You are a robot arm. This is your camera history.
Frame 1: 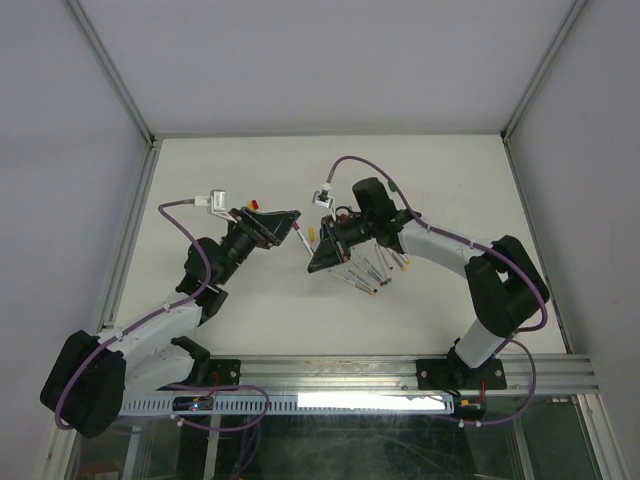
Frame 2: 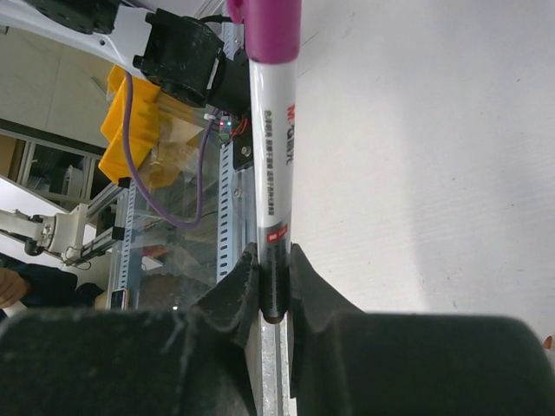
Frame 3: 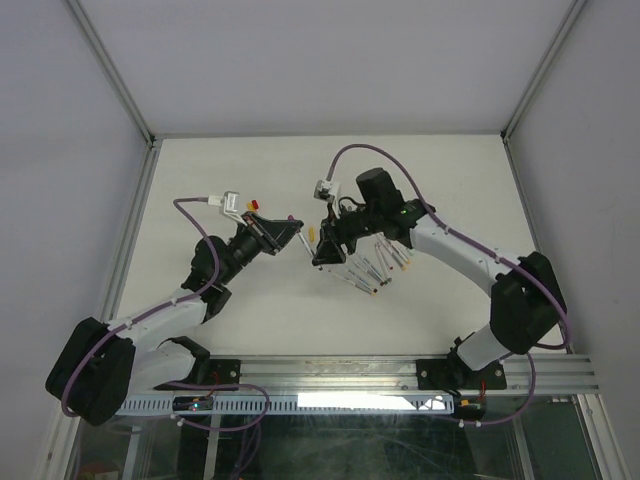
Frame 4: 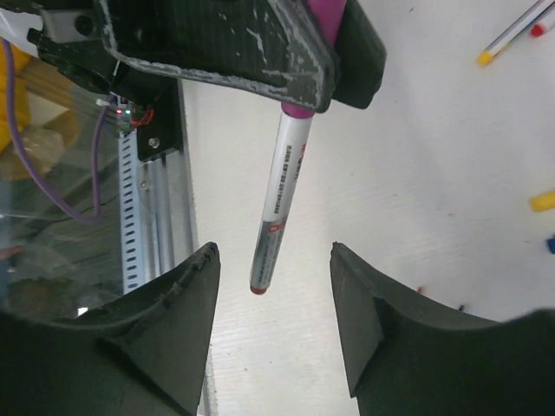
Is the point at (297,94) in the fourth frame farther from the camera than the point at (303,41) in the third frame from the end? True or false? false
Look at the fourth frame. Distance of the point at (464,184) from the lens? approximately 0.268 m
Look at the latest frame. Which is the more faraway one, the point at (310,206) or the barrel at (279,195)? the point at (310,206)
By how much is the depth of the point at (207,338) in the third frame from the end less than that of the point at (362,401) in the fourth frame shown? 0.060 m
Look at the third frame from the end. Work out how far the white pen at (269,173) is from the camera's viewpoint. approximately 0.085 m
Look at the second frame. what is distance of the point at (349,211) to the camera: approximately 0.307 m
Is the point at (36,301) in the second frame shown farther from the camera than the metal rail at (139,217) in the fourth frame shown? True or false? true
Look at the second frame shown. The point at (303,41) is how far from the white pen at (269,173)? approximately 0.373 m
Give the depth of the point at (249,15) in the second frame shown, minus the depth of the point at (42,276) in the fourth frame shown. -0.454 m
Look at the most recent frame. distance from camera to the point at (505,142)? approximately 0.260 m
